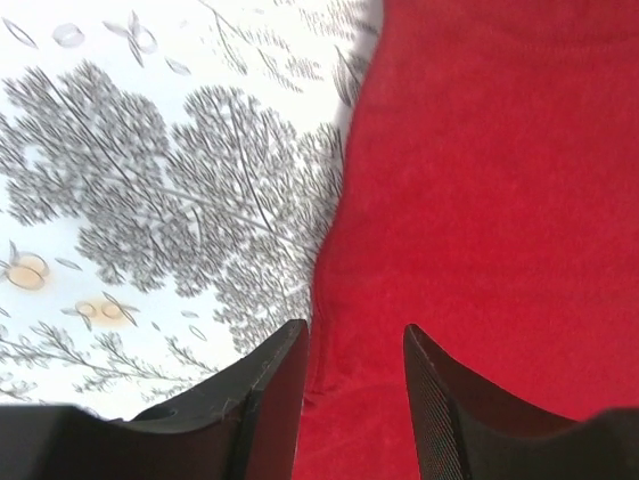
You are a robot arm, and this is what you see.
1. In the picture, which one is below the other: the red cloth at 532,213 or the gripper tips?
the gripper tips
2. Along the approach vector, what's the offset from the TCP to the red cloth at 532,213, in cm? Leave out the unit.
5.4
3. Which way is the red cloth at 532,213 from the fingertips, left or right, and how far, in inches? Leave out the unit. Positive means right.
2.9
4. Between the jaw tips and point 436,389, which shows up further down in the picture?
point 436,389
